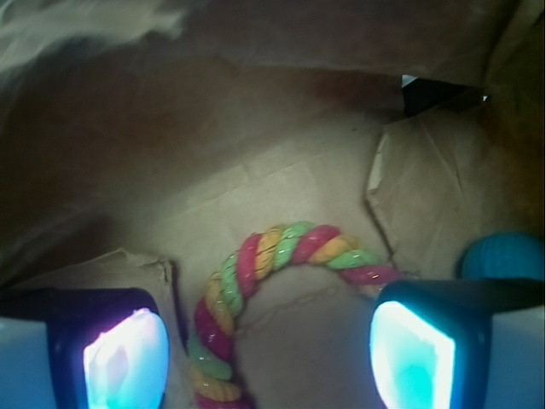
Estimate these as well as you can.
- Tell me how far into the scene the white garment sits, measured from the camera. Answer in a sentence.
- I don't see a white garment.
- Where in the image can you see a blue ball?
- [502, 256]
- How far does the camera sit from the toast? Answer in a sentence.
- This photo doesn't show any toast.
